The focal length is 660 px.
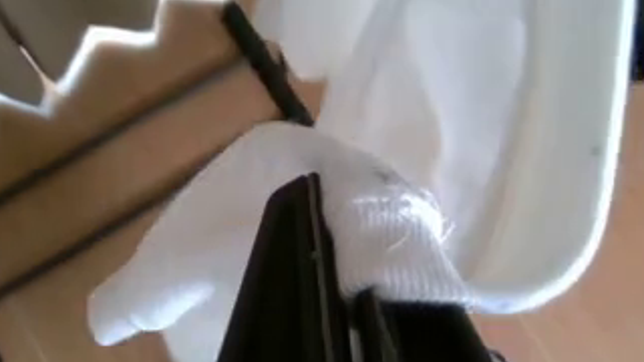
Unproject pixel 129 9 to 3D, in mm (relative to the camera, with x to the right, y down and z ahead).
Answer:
(-363, -325, 1247)

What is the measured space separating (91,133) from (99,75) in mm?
125

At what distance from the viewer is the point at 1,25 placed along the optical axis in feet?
3.376

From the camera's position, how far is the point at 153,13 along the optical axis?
1.335m

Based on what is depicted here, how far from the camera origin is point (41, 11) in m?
1.080

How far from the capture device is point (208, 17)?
4.589ft

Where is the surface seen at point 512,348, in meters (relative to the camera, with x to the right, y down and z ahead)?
(0.378, 0.336, 1.319)

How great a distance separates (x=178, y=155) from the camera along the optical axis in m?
1.314

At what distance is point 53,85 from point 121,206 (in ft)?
0.936

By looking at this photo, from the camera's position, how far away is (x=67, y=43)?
4.030ft

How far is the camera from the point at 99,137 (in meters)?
1.291

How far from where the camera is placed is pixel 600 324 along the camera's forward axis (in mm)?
1359

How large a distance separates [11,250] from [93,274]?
16.4cm

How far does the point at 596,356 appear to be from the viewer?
134.1cm

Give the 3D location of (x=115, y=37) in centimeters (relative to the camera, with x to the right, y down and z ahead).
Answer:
(-42.6, -29.7, 135.7)
